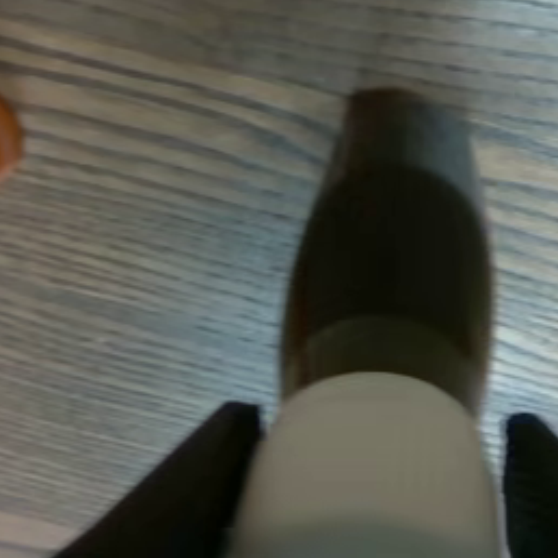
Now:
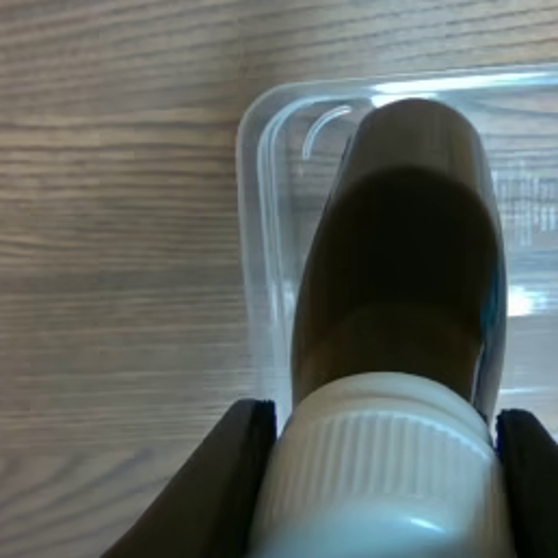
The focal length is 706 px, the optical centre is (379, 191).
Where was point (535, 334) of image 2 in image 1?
out of view
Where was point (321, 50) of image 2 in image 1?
out of view
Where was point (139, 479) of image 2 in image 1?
out of view
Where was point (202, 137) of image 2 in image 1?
out of view
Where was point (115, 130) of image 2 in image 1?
out of view
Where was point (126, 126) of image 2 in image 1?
out of view
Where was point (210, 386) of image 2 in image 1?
out of view
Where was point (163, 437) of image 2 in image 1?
out of view
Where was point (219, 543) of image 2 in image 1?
on the gripper
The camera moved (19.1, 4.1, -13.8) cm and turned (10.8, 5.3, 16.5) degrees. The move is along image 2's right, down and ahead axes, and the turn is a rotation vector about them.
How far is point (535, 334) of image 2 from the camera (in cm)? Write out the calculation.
In image 1: out of view, so can't triangulate
Estimated depth ≈ 34.9 cm
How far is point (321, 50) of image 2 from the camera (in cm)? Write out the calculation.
In image 1: out of view, so can't triangulate
Estimated depth ≈ 31.2 cm
